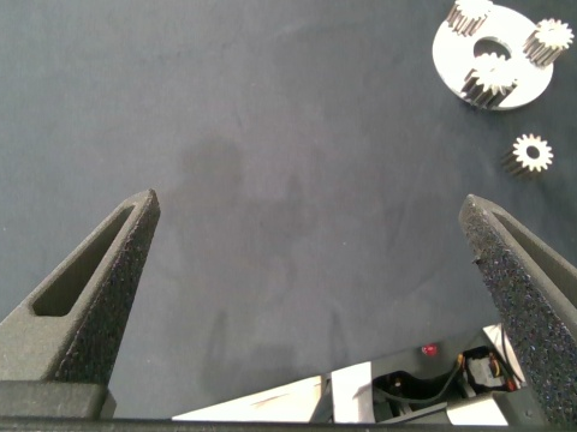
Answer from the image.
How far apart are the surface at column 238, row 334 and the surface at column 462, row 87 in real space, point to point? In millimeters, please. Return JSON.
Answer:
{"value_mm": 364}
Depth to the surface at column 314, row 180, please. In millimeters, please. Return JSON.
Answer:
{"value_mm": 411}
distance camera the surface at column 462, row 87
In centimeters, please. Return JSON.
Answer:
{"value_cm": 44.6}
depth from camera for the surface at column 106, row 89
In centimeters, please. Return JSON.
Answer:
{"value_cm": 42.1}
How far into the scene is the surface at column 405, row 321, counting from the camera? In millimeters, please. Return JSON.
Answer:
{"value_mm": 379}
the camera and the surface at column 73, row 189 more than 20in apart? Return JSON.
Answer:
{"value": false}
